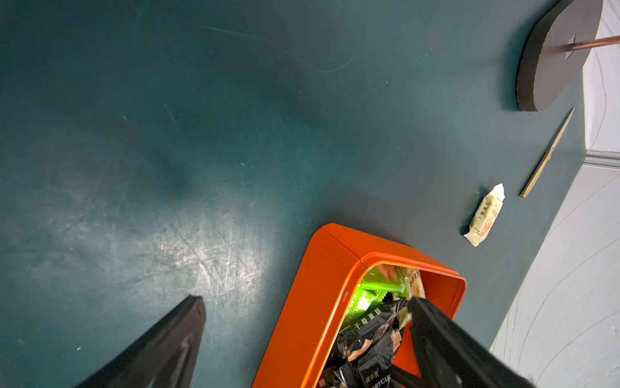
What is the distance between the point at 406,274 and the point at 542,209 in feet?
1.73

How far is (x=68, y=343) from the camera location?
4.73 inches

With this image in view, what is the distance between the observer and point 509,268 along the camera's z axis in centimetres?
49.0

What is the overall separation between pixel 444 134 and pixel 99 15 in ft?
0.94

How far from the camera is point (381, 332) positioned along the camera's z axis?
199 mm

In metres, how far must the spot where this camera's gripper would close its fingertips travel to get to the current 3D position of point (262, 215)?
0.08

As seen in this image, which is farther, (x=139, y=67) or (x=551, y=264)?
(x=551, y=264)

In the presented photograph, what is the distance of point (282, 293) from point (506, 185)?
0.41m

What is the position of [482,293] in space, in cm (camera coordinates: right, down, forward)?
(35.5, 19.7, 43.8)

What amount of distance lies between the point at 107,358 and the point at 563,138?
2.485 feet

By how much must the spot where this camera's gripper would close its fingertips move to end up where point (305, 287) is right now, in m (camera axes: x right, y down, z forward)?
(-0.001, 0.023, 0.078)

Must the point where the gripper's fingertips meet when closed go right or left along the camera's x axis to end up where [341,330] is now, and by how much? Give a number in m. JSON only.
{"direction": "right", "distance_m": 0.029}

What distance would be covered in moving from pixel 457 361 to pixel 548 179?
2.079 feet

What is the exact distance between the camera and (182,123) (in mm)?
121

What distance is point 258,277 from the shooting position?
170mm

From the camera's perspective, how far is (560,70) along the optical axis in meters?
0.31

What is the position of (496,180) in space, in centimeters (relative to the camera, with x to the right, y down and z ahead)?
(29.8, -1.2, 34.1)

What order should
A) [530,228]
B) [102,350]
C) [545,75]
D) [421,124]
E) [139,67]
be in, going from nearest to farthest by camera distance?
1. [139,67]
2. [102,350]
3. [421,124]
4. [545,75]
5. [530,228]

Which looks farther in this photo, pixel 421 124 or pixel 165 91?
pixel 421 124

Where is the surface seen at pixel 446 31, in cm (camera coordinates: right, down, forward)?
(13.3, -13.9, 20.6)

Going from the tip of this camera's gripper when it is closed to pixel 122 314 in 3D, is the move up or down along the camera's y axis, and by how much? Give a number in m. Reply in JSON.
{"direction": "down", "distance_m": 0.020}

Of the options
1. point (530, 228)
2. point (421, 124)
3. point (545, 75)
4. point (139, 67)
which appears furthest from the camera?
point (530, 228)

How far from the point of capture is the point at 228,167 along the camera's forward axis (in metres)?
0.14

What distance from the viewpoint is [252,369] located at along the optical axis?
0.19 m

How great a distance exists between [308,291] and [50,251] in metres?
0.15

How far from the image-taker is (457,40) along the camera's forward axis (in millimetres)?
217
